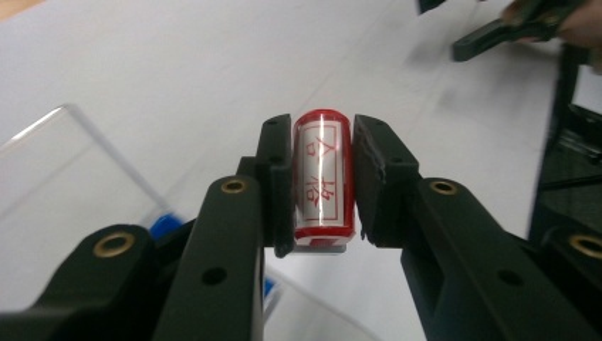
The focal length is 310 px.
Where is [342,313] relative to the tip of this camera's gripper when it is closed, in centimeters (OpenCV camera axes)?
(2.1, 9.1, 7.9)

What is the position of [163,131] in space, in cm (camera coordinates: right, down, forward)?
(-11.0, -3.2, 24.7)

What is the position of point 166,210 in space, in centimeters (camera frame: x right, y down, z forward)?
(-9.3, 2.8, 21.2)

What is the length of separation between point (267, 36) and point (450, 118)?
0.656 feet

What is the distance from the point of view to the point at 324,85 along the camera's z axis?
290 mm

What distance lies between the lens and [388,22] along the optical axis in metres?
0.357

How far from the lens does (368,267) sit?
0.203m

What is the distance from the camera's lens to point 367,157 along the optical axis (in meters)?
0.098

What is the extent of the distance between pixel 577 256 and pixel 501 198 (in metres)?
0.210

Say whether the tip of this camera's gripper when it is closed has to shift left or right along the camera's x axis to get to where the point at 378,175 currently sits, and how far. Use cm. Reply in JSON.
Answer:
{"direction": "right", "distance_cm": 1.7}

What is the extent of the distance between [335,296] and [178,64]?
0.799ft

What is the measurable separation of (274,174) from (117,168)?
19.2 cm

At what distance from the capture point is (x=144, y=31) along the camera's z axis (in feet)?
1.011

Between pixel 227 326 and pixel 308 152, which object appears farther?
pixel 308 152

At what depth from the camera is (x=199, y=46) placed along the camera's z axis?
30.4cm

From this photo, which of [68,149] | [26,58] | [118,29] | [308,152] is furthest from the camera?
[118,29]

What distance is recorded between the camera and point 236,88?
0.911 feet

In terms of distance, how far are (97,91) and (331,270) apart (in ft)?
0.799

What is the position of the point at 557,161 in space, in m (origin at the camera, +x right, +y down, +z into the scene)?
(0.796, -0.030, 0.949)

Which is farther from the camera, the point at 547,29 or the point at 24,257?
the point at 547,29

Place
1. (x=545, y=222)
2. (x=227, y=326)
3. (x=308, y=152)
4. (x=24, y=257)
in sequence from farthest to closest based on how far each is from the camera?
1. (x=545, y=222)
2. (x=24, y=257)
3. (x=308, y=152)
4. (x=227, y=326)

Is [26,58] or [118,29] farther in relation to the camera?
[118,29]

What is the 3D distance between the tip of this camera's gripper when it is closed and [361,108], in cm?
18.6

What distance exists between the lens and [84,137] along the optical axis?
0.238m

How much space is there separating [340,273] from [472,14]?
0.370 metres

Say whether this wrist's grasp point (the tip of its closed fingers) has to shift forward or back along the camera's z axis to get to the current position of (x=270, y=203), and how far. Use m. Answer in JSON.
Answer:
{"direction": "back", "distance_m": 0.020}

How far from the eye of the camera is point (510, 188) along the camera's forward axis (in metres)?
0.248
